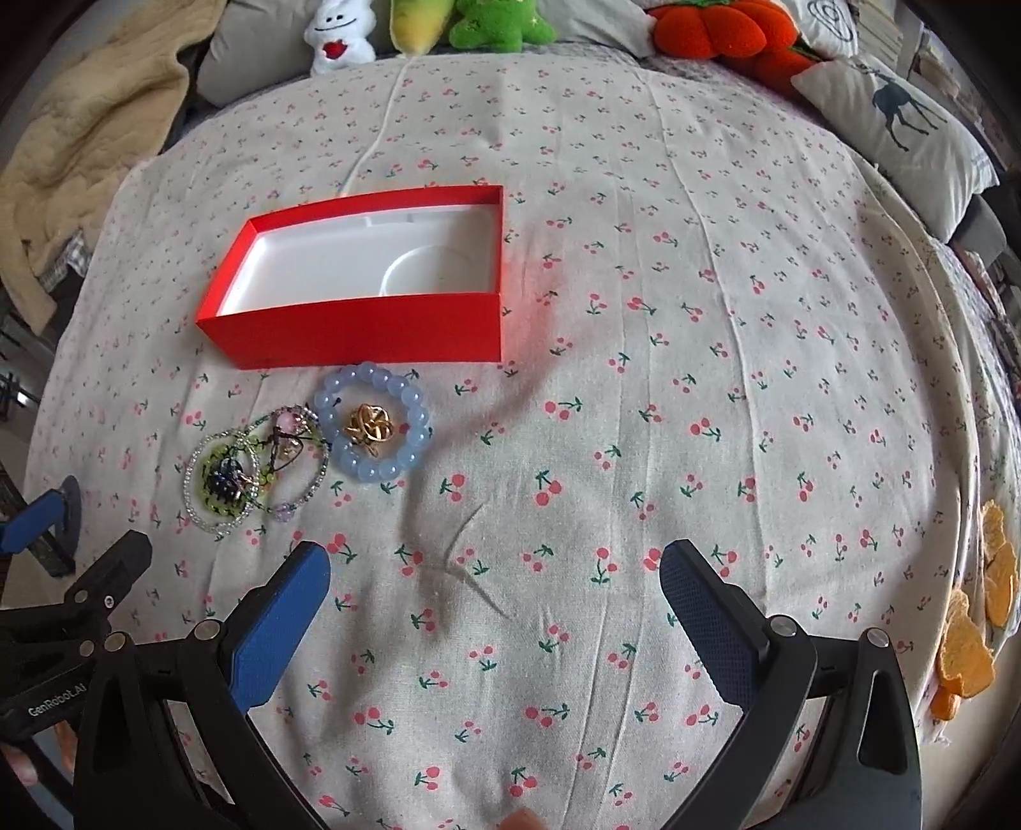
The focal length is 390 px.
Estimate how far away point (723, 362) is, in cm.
20.8
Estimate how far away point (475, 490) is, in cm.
19.2
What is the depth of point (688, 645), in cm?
14.7
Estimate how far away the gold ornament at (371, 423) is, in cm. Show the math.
True size ≈ 2.5 cm
Opposite edges: (358, 445), (382, 407)
Size in the image = √((382 - 358)² + (445 - 407)²) = 45 px
Distance = focal length × true size / size in the image = 390 × 2.5 / 45 = 21.7 cm
